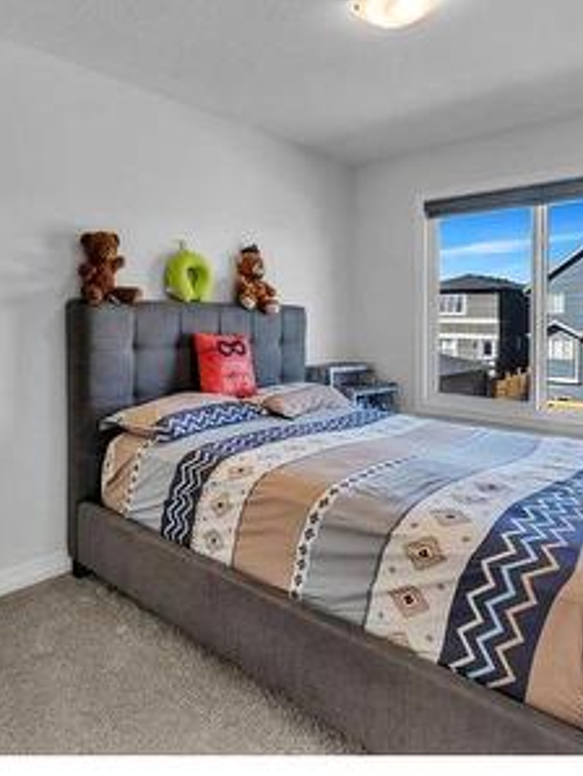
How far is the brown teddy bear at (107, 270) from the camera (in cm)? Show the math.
Endpoints: (109, 230), (109, 303)
Physical size ≈ 33.9 cm
Size in pixels = 303 - 230 = 73 px
Focal length ≈ 560 px
Distance = focal length × physical size / size in pixels = 560 × 33.9 / 73 = 260.1 cm
